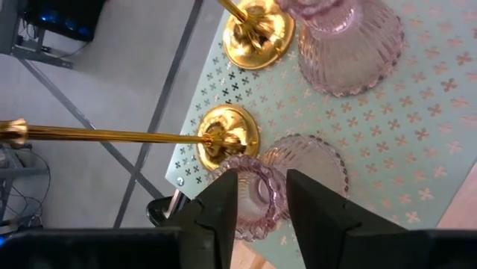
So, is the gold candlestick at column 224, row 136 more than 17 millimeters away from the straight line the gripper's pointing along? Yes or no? yes
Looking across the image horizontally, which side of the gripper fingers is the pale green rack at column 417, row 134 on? right
